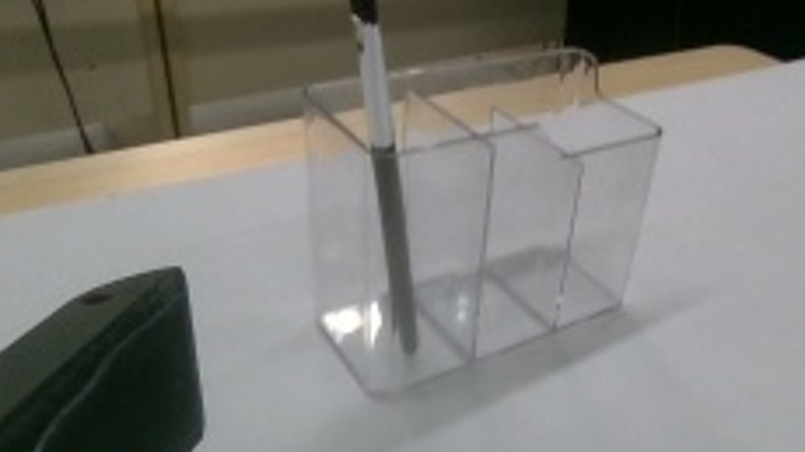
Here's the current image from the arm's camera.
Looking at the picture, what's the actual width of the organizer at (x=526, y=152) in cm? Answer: 13.3
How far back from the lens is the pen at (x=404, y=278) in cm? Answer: 25.6
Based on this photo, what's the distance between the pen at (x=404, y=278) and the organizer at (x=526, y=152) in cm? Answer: 5.9
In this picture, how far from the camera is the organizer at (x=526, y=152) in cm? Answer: 25.8
